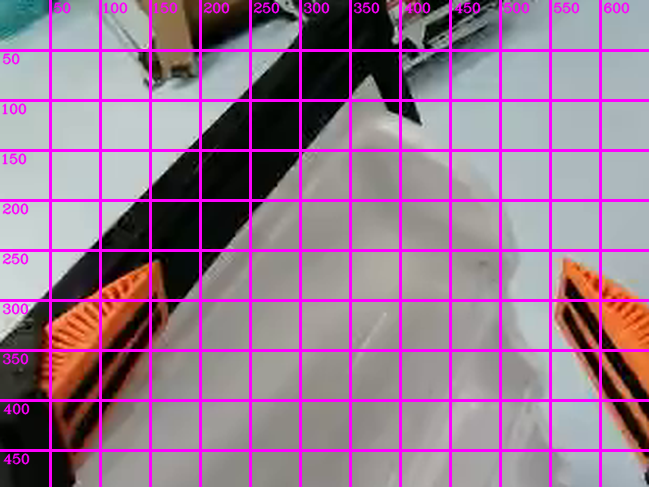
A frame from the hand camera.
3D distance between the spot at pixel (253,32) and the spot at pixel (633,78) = 153cm
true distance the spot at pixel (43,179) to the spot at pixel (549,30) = 189cm
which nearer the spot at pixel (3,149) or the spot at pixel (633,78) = the spot at pixel (633,78)
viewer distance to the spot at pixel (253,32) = 212cm
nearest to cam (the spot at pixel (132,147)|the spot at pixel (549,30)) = the spot at pixel (549,30)
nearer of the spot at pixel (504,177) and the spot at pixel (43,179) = the spot at pixel (504,177)
